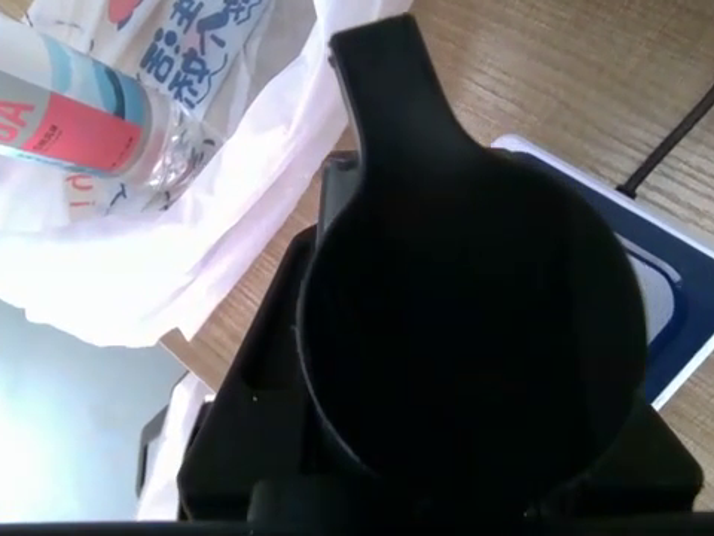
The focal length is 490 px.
point x=76, y=322 depth from viewpoint:
0.265 meters
distance from camera to point x=121, y=338:
0.268 meters
point x=223, y=300 distance to camera:
0.273 meters
camera range to point x=137, y=168:
0.256 meters
measured distance point x=146, y=233 to point x=14, y=188:
0.124 meters
point x=146, y=233 depth estimate:
0.202 meters
